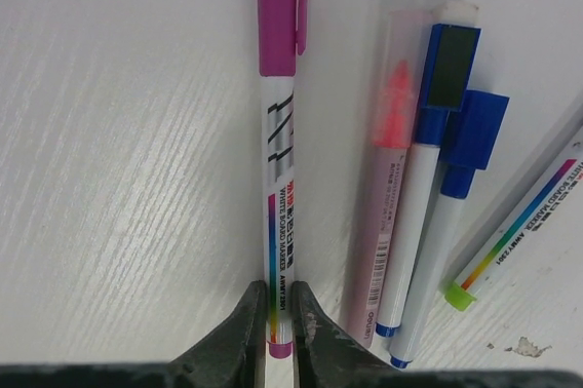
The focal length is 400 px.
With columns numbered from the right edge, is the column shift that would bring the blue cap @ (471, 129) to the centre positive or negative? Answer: Positive.
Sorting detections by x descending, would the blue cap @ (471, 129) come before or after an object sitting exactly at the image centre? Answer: Before.
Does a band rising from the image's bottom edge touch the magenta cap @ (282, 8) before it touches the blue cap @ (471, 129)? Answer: No.
